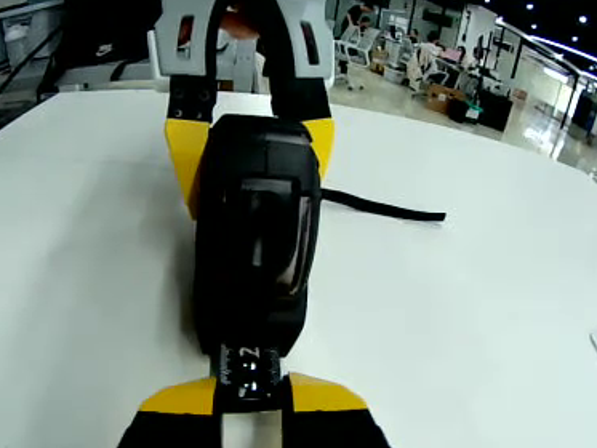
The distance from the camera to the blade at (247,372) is 12.0 cm.
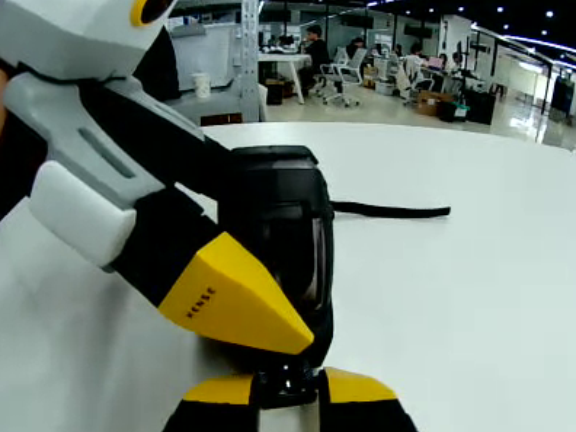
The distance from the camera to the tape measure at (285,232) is 10.4 cm.
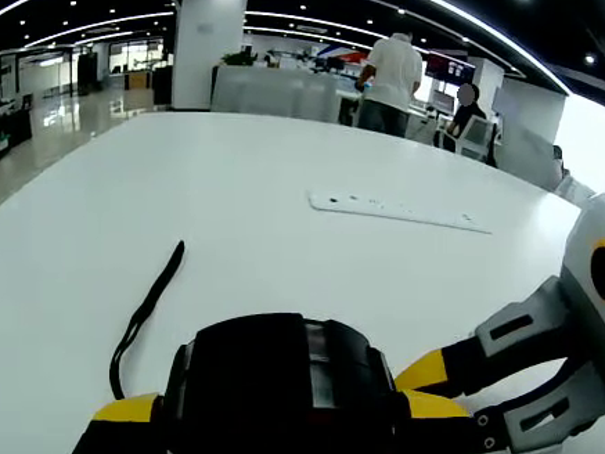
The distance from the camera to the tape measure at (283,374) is 7.2 cm.
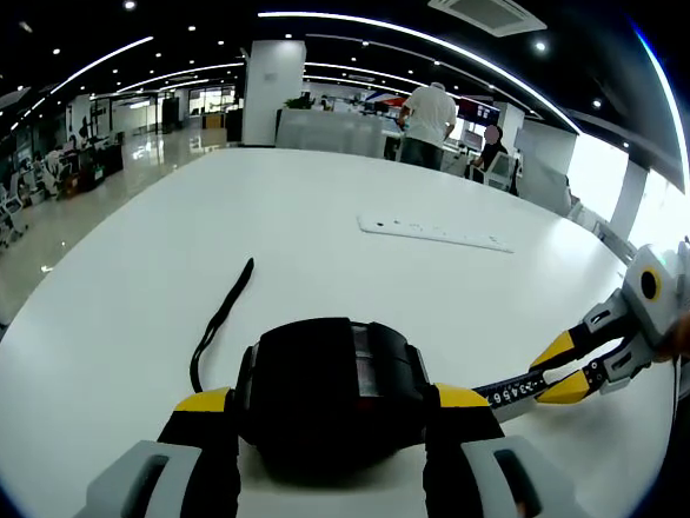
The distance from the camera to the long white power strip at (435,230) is 39.2 cm.
